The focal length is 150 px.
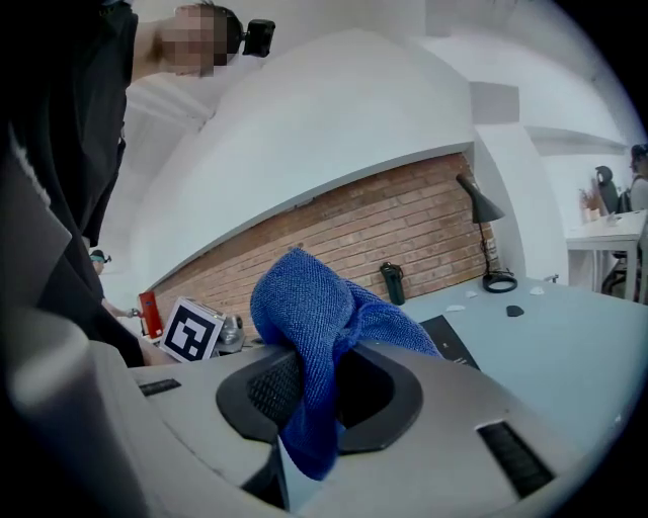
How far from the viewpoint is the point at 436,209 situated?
664 millimetres

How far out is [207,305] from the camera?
48.88 inches

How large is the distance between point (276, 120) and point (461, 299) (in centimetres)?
139.8

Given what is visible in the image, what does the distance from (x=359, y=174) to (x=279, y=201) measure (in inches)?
17.29

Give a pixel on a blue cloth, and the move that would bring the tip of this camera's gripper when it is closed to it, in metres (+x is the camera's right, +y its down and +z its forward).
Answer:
(313, 304), offset (0.001, -0.025, -0.016)

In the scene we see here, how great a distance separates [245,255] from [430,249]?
3.847 ft

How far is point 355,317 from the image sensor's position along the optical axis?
9.6cm

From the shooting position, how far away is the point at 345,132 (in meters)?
0.658

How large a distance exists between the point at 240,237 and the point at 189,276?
94.2 cm

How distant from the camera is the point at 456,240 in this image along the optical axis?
0.637 metres

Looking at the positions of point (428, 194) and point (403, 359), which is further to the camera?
point (428, 194)

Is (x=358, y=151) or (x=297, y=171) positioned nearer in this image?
(x=358, y=151)

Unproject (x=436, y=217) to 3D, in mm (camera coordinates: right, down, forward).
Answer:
(581, -209, 666)

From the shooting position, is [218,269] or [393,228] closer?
[393,228]

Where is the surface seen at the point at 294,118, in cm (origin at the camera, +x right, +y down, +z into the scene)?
(-18.1, -85.8, 74.2)

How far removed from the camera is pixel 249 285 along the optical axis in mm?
1044

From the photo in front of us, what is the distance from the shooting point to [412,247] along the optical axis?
712 millimetres

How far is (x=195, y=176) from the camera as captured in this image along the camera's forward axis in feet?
3.379
